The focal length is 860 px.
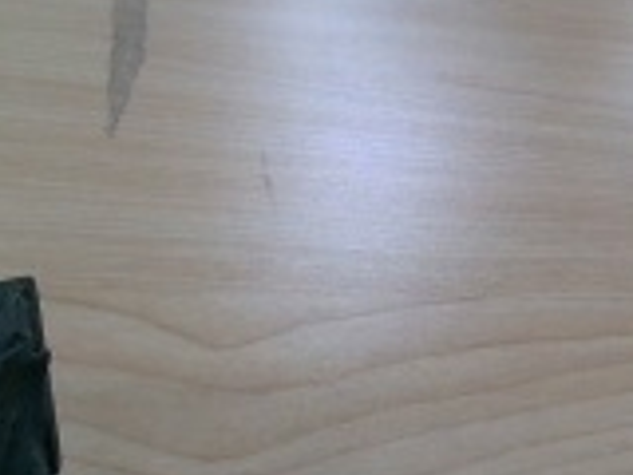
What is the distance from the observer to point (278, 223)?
18.7cm

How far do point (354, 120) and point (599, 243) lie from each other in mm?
70

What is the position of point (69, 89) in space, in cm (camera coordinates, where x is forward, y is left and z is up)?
(21.3, 5.9, 3.5)

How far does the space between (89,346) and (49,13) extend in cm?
12.2

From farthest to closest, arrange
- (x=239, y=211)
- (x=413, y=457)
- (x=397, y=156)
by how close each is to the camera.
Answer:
(x=397, y=156) > (x=239, y=211) > (x=413, y=457)

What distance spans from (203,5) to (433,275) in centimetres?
12.2

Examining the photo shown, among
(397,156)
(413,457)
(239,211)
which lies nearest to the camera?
(413,457)

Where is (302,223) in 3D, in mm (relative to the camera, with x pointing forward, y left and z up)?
(189, 3, 3)

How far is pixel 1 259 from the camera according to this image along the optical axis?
16.5cm

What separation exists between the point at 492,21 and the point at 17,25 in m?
0.150

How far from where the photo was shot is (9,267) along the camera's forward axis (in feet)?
0.539

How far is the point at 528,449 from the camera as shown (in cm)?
15.0

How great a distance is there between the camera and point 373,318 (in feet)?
0.556

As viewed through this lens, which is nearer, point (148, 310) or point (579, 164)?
point (148, 310)

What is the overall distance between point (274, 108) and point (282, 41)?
3.6 centimetres

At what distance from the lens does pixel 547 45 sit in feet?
0.931

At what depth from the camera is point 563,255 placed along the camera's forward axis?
0.646 ft

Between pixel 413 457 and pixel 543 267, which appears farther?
pixel 543 267

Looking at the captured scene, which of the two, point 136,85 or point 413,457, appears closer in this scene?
point 413,457

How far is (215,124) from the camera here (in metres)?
0.213

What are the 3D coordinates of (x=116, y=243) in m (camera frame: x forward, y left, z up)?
(0.174, 0.039, -0.001)

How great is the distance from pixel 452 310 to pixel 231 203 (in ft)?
0.176

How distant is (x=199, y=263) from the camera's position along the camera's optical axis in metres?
0.173
